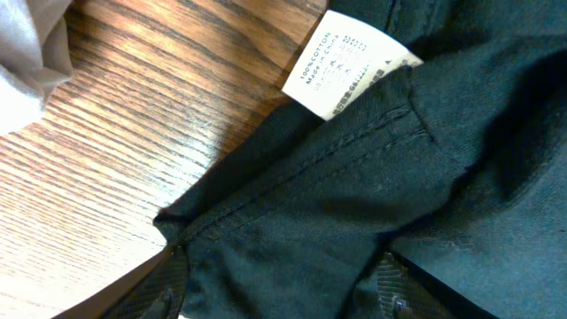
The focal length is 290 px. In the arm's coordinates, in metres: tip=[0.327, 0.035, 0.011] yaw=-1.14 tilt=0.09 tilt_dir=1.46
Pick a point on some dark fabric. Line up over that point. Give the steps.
Dark fabric: at (284, 221)
Going straight down, the gripper lands at: (285, 234)
Offset right in the image ≈ -0.001 m
Offset up in the image ≈ 0.006 m
Image right, in the arm's axes = (cos(yaw), sin(yaw)) = (cos(-1.14), sin(-1.14)) = (0.418, -0.909)
Image up, in the arm's axes = (-sin(yaw), cos(yaw)) = (0.909, 0.418)
Move = offset right × image right + offset up × image up = -0.001 × (0.418, -0.909) + 0.006 × (0.909, 0.418) = (0.005, 0.003) m
New position = tip + move = (0.327, 0.035) + (0.005, 0.003) = (0.332, 0.038) m
Length of the move = √(0.005² + 0.003²) = 0.006 m
Lined up to begin with (within 0.02 m)? 0.006 < 0.02, so yes
